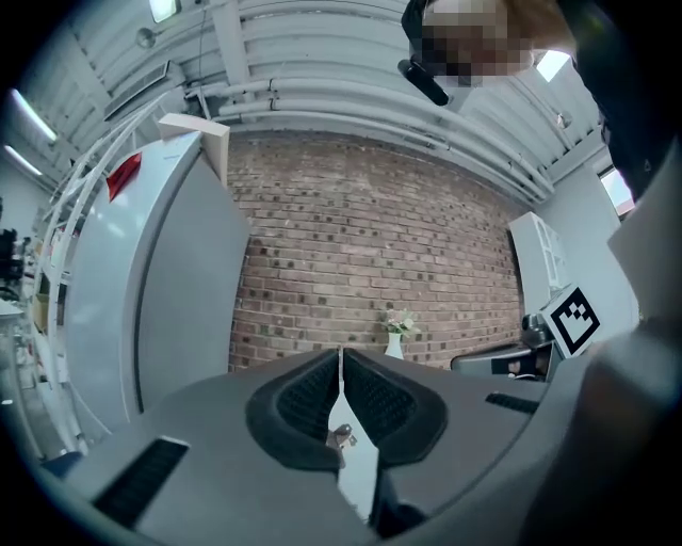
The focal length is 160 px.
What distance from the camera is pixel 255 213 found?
3.000ft

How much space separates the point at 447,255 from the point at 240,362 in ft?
4.772

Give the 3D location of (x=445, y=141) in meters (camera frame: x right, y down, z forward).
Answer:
(0.994, -1.246, 1.136)

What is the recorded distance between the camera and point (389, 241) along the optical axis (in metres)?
0.986

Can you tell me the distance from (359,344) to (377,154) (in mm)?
1476

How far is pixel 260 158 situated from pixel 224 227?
0.865 meters

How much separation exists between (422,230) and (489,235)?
2.665 feet

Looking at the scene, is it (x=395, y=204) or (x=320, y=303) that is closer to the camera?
(x=320, y=303)

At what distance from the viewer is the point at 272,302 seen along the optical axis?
0.805 metres

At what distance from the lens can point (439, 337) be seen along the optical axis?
34.44 inches

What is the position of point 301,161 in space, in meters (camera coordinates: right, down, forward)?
(-0.314, -0.831, 1.067)

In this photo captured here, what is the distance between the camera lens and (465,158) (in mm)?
1227

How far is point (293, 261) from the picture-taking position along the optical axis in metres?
0.873

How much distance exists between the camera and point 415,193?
3.709 feet

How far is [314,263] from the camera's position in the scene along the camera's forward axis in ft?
2.911

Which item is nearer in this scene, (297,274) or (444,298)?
(297,274)

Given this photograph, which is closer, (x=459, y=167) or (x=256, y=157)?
(x=256, y=157)
